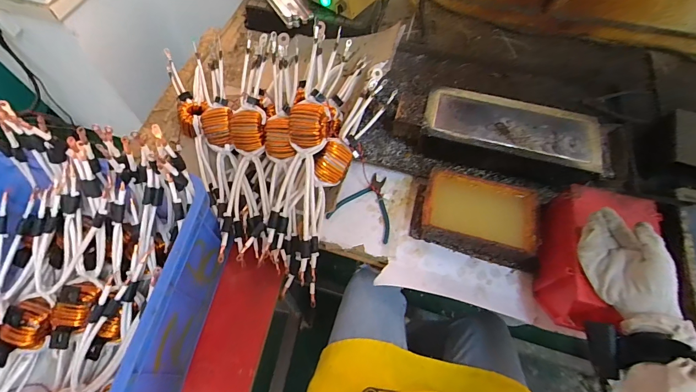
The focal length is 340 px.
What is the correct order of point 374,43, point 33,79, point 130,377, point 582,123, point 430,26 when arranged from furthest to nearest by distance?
1. point 33,79
2. point 430,26
3. point 374,43
4. point 582,123
5. point 130,377

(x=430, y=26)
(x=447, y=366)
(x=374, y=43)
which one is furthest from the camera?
(x=430, y=26)

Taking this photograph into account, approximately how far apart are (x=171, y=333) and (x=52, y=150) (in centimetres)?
37.2

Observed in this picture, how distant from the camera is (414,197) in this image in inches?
28.25

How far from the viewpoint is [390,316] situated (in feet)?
2.109

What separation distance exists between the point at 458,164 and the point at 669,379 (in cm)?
48.8

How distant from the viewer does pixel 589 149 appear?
2.264 ft

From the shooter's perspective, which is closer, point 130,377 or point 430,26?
point 130,377

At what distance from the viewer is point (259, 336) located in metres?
0.661

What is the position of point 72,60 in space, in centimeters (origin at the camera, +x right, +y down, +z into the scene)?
(-98.7, -48.5, 122.5)

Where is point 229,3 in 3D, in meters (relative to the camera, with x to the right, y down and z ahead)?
(-0.444, -0.720, 1.276)

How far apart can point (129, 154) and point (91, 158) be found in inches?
2.74

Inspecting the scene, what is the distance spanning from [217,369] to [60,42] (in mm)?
1240

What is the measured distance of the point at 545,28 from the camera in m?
0.996

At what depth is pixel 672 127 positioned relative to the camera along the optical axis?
77.1 centimetres

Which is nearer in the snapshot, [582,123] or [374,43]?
[582,123]

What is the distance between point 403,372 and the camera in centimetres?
58.8

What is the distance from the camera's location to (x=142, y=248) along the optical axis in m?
0.598

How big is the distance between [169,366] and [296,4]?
0.897 metres

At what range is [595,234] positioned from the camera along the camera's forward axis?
49.6 cm

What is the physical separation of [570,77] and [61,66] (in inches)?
66.94

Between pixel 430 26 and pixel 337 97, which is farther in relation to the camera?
pixel 430 26

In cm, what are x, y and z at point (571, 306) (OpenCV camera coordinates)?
(34.2, 16.9, 52.1)
